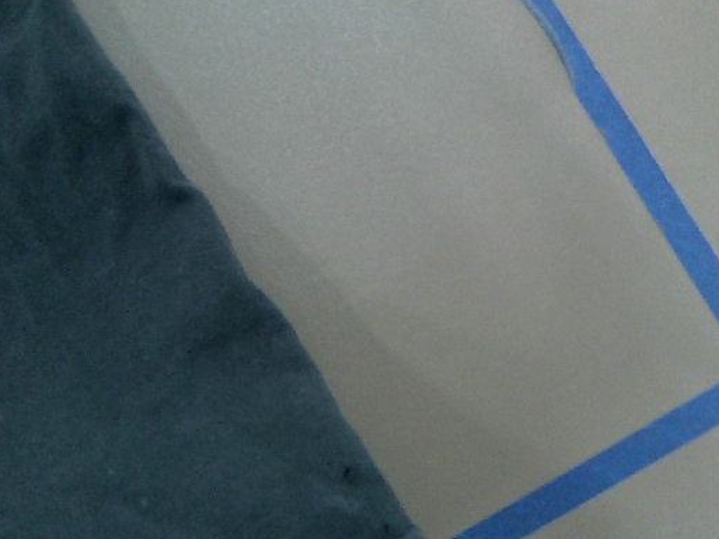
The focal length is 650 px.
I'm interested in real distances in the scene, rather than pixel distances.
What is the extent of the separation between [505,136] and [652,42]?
0.054m

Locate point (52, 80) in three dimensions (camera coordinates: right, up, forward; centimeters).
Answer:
(-9.5, 5.8, 20.4)

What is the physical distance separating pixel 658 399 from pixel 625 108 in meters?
0.088

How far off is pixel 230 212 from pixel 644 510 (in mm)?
150

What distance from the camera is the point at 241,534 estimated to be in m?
0.180

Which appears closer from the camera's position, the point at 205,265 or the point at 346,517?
the point at 346,517

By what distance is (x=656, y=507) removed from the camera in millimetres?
182

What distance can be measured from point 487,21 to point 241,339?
0.406 feet

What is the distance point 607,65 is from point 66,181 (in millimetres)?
171

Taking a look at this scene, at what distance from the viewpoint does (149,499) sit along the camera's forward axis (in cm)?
18.8

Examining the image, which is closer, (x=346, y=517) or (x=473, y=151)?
(x=346, y=517)

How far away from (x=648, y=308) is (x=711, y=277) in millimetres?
21

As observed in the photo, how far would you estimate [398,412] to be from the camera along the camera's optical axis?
0.629 feet

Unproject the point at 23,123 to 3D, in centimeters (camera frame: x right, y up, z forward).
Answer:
(-10.5, 4.6, 20.6)

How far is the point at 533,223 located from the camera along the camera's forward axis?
0.635 feet

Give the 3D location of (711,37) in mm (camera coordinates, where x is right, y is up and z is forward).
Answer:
(108, 72, 194)

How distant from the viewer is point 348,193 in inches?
7.88

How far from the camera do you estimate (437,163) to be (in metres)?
0.198

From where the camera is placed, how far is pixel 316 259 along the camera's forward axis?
199 mm

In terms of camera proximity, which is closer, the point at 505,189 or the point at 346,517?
the point at 346,517

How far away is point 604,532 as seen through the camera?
18.2 cm
